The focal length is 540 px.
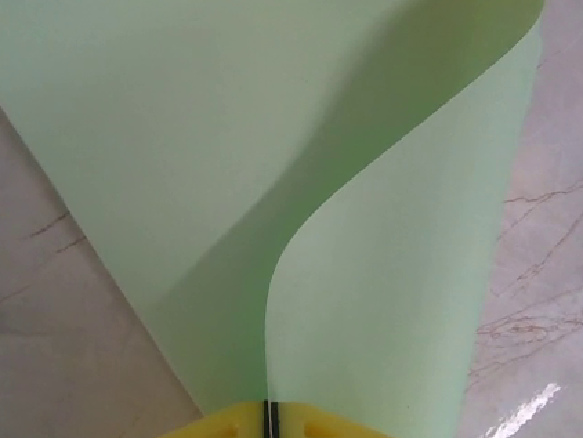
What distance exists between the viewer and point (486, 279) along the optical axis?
0.390 ft

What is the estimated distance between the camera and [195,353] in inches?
3.68

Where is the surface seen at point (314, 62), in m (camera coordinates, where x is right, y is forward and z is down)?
(0.004, 0.097, -0.028)

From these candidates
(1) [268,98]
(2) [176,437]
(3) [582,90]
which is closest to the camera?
(2) [176,437]

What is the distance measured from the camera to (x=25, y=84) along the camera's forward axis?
79mm

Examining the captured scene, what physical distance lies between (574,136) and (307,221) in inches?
2.75

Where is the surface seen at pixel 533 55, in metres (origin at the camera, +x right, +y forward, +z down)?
(0.052, 0.118, -0.035)

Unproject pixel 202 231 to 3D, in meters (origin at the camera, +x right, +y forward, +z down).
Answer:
(-0.015, 0.092, 0.002)

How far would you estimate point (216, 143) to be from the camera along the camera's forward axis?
91mm

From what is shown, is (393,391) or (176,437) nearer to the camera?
(176,437)

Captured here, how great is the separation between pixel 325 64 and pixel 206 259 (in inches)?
1.60

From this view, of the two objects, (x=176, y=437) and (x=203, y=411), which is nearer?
(x=176, y=437)

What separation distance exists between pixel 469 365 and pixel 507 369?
12 millimetres

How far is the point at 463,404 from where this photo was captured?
0.120 metres

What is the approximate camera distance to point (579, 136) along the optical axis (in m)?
0.127

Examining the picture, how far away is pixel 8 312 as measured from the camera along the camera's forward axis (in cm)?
8.1

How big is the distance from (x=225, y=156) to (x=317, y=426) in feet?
0.149

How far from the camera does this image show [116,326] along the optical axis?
8.8 centimetres

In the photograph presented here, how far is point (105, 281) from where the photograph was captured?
86 mm

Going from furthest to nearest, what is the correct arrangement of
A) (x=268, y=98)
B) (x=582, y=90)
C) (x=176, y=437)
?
(x=582, y=90) > (x=268, y=98) > (x=176, y=437)

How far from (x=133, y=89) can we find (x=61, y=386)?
1.92 inches

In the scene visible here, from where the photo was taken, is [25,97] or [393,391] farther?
[393,391]

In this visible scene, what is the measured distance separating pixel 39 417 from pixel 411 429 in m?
0.070
